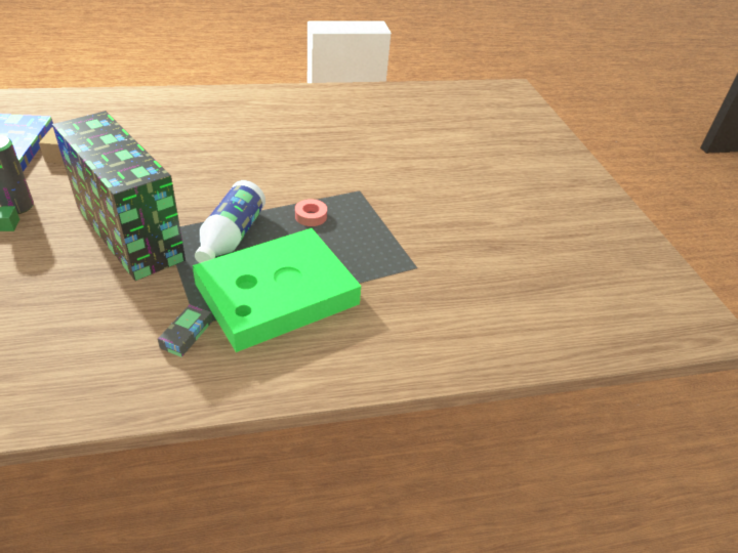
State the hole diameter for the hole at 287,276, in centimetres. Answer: approximately 5 centimetres
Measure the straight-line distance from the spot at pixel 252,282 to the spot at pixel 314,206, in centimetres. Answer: approximately 25 centimetres
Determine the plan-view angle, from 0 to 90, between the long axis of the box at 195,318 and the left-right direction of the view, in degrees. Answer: approximately 67°
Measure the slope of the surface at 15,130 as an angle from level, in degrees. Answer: approximately 0°
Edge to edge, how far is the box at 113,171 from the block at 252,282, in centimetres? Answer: approximately 6 centimetres
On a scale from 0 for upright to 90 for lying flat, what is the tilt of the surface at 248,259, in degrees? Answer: approximately 90°
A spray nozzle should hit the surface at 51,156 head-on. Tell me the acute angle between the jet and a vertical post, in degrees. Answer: approximately 90°
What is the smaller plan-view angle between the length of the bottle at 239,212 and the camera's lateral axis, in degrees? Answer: approximately 75°
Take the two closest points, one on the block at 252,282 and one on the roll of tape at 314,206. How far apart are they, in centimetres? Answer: approximately 6 centimetres
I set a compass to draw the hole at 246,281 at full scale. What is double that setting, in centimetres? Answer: approximately 3 centimetres
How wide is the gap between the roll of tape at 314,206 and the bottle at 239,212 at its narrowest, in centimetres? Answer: approximately 6 centimetres
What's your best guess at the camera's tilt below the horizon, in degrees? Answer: approximately 42°
